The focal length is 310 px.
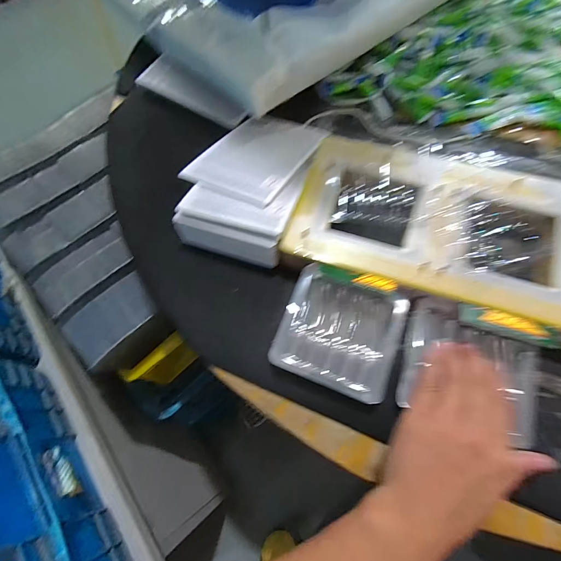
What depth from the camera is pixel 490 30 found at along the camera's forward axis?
1.435ft

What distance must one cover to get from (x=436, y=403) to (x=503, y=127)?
1.220ft

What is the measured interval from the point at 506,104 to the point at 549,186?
14.1cm

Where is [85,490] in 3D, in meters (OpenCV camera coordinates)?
(-0.255, 0.274, 0.411)

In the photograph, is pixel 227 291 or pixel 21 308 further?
pixel 21 308

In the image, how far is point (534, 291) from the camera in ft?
0.944

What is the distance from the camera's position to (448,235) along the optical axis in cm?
31.2

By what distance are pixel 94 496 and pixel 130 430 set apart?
196 mm

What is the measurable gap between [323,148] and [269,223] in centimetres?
12.6

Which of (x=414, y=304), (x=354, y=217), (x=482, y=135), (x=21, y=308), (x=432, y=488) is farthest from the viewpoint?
(x=21, y=308)

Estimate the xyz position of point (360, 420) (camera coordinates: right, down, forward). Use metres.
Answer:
(0.073, 0.128, 0.288)

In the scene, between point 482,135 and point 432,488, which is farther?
point 482,135

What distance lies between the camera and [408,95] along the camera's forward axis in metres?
0.434

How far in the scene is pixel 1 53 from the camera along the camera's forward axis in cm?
121.3

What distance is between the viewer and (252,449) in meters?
0.937

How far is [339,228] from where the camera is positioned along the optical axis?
32.8cm

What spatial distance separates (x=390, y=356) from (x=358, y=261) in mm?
95

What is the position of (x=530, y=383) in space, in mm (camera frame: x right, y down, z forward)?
(213, 88, 269)

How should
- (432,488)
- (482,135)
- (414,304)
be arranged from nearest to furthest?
(432,488) → (414,304) → (482,135)

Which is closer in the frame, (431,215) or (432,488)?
(432,488)

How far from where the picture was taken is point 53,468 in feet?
1.140

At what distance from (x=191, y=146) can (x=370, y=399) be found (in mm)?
397

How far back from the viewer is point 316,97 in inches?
17.88
